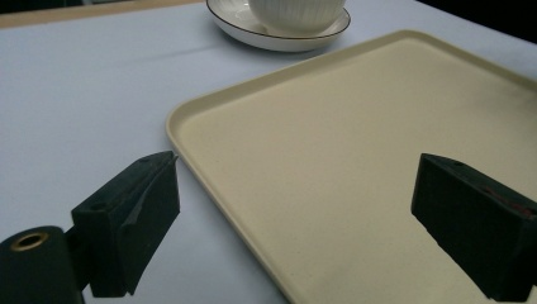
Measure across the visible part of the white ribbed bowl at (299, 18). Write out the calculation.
Actual size ≈ 8.6 cm
Edges: (257, 18), (336, 18)
Size in pixels = 336 - 257 = 79 px
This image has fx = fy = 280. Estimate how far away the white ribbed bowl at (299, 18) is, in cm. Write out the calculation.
Distance = focal length * actual size / size in pixels = 280 * 8.6 / 79 = 30.5 cm
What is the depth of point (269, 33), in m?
0.32
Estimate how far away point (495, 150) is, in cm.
24.4
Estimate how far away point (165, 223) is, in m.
0.08
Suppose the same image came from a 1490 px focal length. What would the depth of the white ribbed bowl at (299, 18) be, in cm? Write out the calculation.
Distance = focal length * actual size / size in pixels = 1490 * 8.6 / 79 = 162.2 cm
